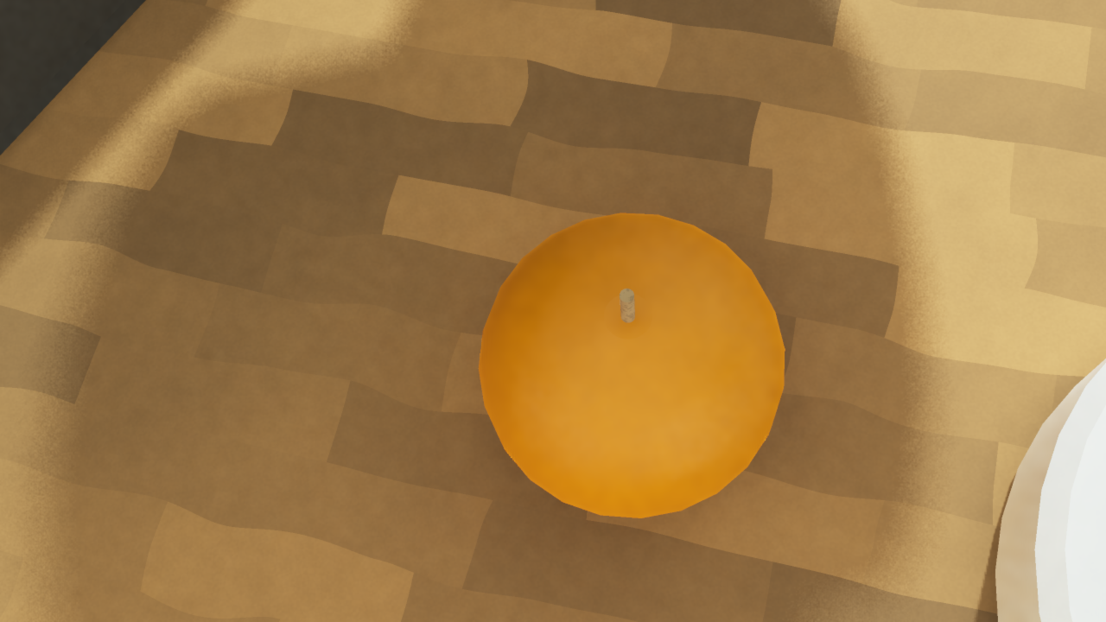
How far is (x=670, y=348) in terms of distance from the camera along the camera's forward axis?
21.2cm

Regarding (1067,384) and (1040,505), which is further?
(1067,384)

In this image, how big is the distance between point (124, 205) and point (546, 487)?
5.27 inches

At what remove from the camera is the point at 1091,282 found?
0.267 m

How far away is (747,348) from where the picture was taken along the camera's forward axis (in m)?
0.217

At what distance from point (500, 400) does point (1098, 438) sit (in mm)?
110

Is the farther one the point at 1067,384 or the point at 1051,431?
the point at 1067,384

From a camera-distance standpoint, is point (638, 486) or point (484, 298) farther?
point (484, 298)

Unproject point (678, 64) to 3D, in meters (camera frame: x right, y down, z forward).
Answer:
(0.031, -0.060, 0.294)

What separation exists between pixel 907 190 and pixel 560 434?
0.372 ft

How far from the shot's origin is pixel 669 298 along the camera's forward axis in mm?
215

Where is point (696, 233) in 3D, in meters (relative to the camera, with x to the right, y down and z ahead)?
(0.027, -0.015, 0.229)

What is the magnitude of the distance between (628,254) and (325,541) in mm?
96

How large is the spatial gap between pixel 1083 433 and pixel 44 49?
0.802 ft

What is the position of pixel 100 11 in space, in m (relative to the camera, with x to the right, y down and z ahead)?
(-0.112, -0.074, 0.298)

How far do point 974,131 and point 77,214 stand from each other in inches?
8.48

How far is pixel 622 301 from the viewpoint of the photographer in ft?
0.668

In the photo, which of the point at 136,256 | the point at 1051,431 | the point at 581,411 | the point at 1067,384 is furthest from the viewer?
the point at 136,256

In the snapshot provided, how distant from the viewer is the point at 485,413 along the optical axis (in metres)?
0.267

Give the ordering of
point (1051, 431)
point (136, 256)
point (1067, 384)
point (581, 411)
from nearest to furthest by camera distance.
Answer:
point (581, 411) < point (1051, 431) < point (1067, 384) < point (136, 256)

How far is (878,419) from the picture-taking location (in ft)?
0.851

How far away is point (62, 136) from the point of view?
0.987ft

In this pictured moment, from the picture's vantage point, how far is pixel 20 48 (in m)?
0.280
